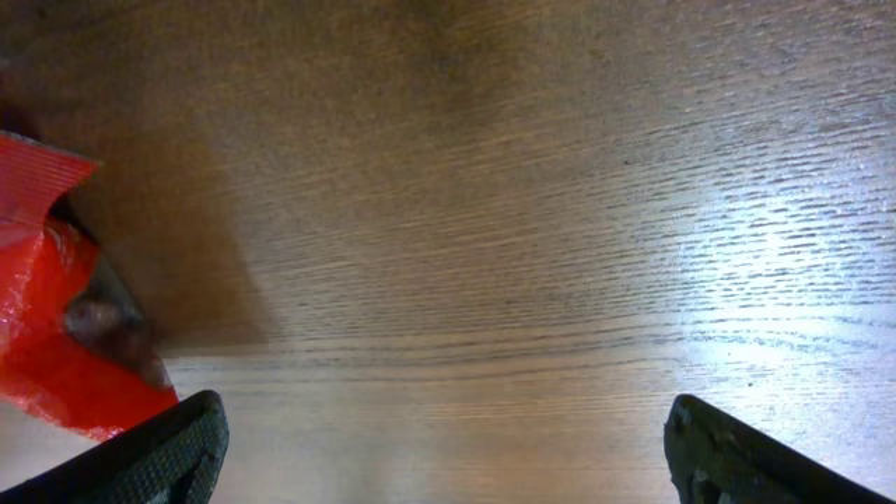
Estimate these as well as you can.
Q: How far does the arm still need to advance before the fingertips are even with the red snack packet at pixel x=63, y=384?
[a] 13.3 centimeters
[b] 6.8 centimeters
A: b
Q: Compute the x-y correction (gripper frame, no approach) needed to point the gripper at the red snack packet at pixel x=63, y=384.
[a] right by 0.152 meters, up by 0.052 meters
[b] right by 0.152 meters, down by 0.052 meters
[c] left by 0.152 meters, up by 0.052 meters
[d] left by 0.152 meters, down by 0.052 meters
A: d
